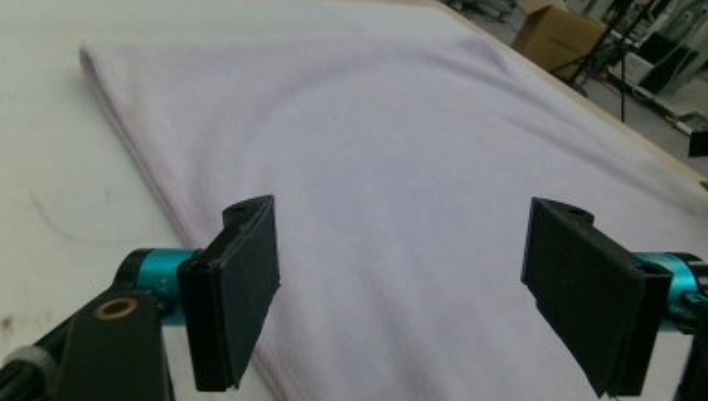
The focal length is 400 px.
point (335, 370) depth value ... 5.6 in.
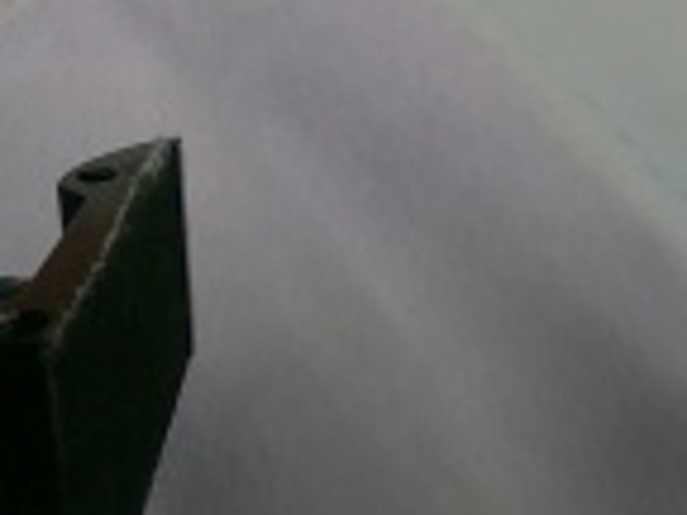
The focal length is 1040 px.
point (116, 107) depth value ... 6.3 in.
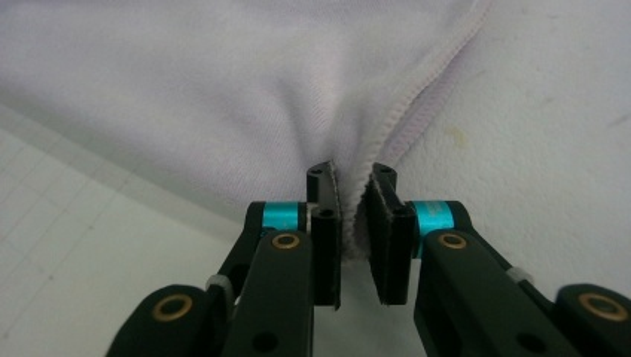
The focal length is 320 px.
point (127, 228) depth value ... 5.3 in.
